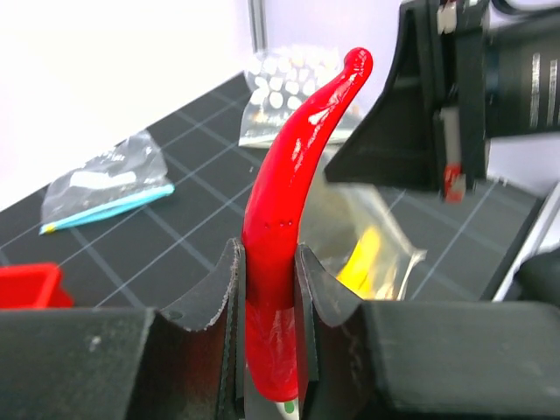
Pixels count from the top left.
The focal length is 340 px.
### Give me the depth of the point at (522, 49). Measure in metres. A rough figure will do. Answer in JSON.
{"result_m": 0.15}

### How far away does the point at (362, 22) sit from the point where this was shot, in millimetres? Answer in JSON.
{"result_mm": 663}

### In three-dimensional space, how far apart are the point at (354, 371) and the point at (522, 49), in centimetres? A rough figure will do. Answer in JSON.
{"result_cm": 16}

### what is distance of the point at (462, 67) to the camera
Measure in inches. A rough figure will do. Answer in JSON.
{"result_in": 6}

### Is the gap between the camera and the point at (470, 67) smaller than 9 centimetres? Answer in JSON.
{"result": false}

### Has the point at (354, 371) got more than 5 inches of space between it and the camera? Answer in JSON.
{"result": false}

